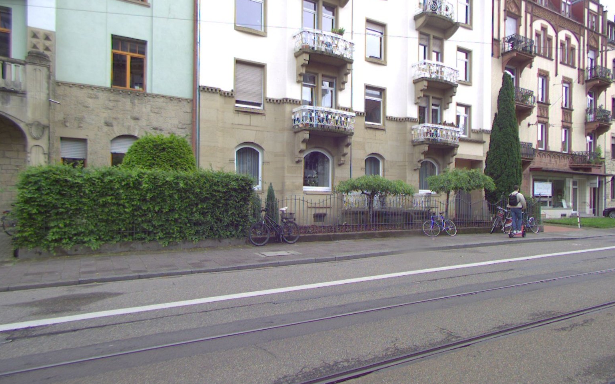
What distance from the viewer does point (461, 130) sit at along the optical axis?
86.7ft

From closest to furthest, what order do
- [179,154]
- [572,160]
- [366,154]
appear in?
[179,154]
[366,154]
[572,160]

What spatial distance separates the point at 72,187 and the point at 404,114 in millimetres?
17626

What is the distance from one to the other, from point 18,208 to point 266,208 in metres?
6.76

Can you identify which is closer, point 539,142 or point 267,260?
point 267,260

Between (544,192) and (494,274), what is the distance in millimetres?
27700

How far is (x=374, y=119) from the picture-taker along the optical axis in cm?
2217

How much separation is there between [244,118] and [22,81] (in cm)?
827

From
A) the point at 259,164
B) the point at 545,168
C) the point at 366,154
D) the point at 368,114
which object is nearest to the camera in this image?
the point at 259,164

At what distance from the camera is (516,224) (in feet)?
52.5

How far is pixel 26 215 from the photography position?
891 cm

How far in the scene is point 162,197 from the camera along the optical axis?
1029 centimetres

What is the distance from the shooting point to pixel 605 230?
19654 mm

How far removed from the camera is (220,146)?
56.9 feet

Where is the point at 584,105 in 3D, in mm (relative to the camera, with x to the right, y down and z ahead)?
(23426, -7024, 33374)

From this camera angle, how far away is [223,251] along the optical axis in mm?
9923

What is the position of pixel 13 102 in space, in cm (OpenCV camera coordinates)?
(-886, -261, 1190)

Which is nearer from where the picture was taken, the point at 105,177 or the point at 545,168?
the point at 105,177

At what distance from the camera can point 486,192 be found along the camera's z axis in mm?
19431

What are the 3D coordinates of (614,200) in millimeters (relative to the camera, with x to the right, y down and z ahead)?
(28474, 770, 36472)

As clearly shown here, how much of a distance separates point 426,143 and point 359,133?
458cm

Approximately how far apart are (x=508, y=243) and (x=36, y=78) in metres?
15.9

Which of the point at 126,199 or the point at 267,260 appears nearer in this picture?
the point at 267,260
